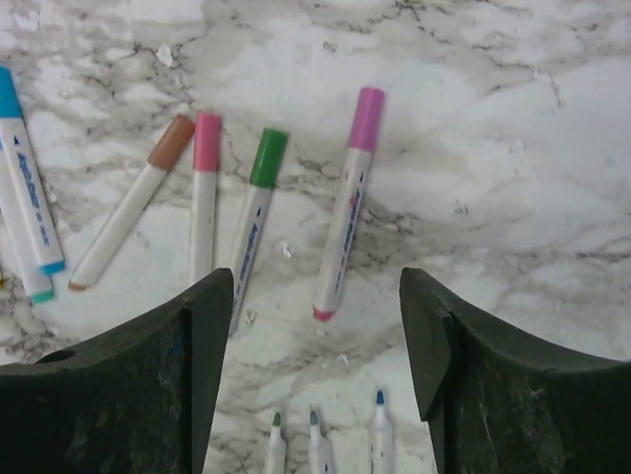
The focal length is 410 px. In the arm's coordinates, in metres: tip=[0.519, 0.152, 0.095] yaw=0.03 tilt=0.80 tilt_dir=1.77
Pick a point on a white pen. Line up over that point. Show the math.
White pen: at (163, 158)
Going straight down, the gripper lands at: (341, 248)
Error right in the picture ≈ -0.096 m
Error up in the picture ≈ 0.048 m
Picture right, in the arm's axes = (cos(yaw), sin(yaw)) = (cos(0.03), sin(0.03)) = (1.000, 0.030)
Picture up, in the arm's axes = (-sin(yaw), cos(yaw)) = (-0.030, 1.000)
Move = error right * picture right + error up * picture up = -0.096 * (1.000, 0.030) + 0.048 * (-0.030, 1.000) = (-0.097, 0.045) m
Target = tip + move = (0.519, 0.152) + (-0.097, 0.045) = (0.422, 0.197) m
Length of the move = sqrt((-0.097)^2 + 0.045^2) = 0.107 m
Lined up before moving (within 0.02 m)? 0.107 >= 0.02, so no
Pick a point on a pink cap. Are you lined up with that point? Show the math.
Pink cap: at (369, 102)
Going straight down, the gripper lands at: (341, 248)
Error right in the picture ≈ 0.015 m
Error up in the picture ≈ 0.074 m
Picture right, in the arm's axes = (cos(yaw), sin(yaw)) = (cos(0.03), sin(0.03)) = (1.000, 0.030)
Picture up, in the arm's axes = (-sin(yaw), cos(yaw)) = (-0.030, 1.000)
Move = error right * picture right + error up * picture up = 0.015 * (1.000, 0.030) + 0.074 * (-0.030, 1.000) = (0.013, 0.074) m
Target = tip + move = (0.519, 0.152) + (0.013, 0.074) = (0.532, 0.226) m
Length of the move = sqrt(0.013^2 + 0.074^2) = 0.075 m
Lined up (within 0.02 m)? 0.075 >= 0.02, so no
